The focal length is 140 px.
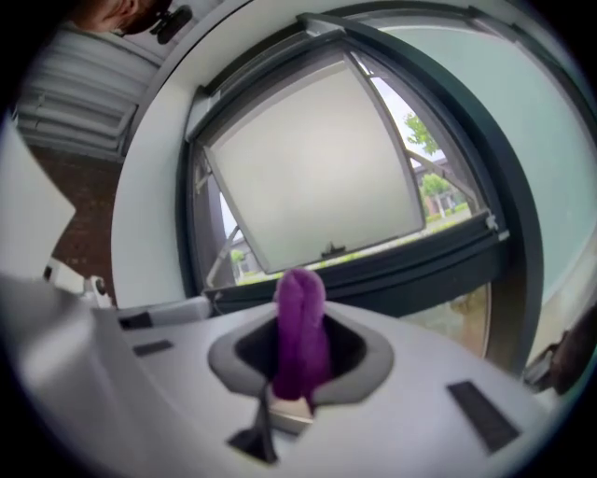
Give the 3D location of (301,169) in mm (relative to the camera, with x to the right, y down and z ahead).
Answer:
(3, -263, 517)

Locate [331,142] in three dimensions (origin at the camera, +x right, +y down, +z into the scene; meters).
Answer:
(0.112, -0.346, 0.453)

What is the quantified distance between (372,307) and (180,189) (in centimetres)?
73.7

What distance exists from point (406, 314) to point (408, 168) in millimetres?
467

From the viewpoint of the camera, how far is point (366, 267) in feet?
0.696

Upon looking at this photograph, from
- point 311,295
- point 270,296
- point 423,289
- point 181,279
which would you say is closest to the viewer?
point 311,295

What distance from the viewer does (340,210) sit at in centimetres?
52.7

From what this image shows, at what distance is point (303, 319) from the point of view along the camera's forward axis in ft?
0.265

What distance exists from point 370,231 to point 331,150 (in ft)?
1.119

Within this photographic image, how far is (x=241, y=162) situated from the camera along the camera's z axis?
579 mm

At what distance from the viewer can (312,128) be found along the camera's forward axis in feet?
1.479

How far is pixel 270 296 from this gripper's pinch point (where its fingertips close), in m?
0.202

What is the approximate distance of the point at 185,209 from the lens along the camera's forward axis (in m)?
0.458

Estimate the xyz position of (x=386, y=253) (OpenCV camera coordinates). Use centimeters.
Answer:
(13.5, 2.6, 20.1)

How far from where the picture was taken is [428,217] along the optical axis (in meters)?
0.413

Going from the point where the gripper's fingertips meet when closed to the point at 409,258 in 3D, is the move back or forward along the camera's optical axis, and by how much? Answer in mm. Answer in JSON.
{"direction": "forward", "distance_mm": 77}

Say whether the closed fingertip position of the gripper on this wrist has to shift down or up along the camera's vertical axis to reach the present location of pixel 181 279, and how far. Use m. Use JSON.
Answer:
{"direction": "down", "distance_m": 0.104}

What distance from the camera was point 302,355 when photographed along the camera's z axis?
7.2 centimetres

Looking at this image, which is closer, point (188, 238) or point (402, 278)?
point (402, 278)

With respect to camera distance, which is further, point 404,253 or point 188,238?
point 188,238

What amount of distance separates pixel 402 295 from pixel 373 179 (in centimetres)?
40.8

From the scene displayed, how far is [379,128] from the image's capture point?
385 millimetres

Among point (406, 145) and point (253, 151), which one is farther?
point (253, 151)

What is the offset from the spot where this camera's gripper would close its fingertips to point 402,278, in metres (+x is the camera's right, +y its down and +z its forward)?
(0.163, 0.011, 0.078)

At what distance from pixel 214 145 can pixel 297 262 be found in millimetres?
716

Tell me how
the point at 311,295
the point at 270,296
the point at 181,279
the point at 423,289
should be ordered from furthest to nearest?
the point at 181,279 > the point at 270,296 > the point at 423,289 > the point at 311,295

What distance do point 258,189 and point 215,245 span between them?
30.2 centimetres
